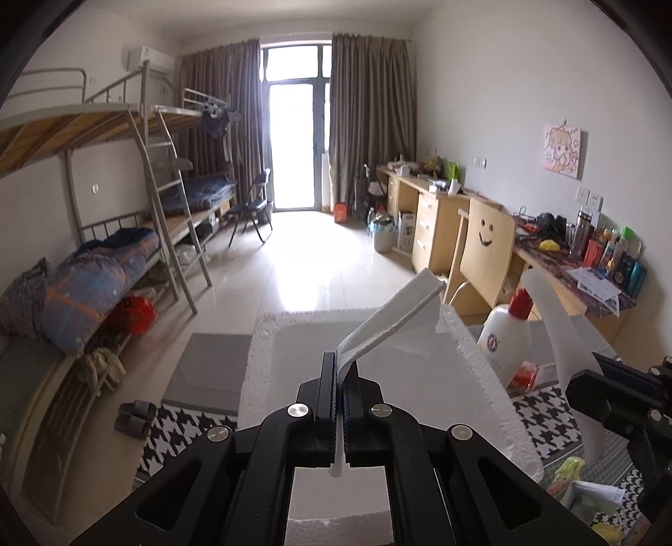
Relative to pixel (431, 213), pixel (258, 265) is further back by 1.9 ft.
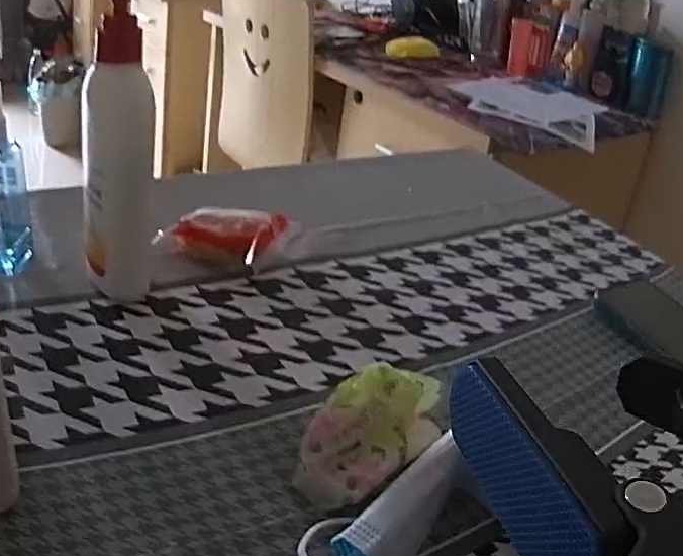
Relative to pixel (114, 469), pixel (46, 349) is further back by 0.2 ft.
